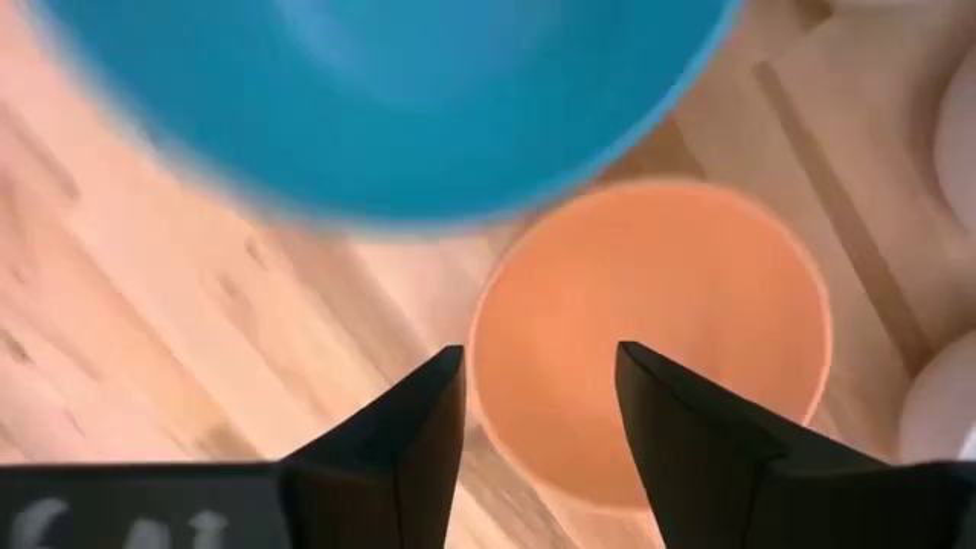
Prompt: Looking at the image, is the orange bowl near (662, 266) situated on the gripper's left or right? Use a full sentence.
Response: Relative to the gripper, the orange bowl near (662, 266) is on the right.

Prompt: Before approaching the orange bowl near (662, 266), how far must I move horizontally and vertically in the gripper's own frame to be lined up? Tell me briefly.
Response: Shift 7.8 centimetres to the right and 2.6 centimetres down.

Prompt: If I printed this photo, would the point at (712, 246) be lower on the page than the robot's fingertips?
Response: No.

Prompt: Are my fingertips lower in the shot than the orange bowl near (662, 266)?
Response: Yes.

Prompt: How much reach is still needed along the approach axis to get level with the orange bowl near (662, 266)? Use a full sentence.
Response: Along the gripper's pointing direction, the orange bowl near (662, 266) lies ahead of the fingertips by 14.8 centimetres.

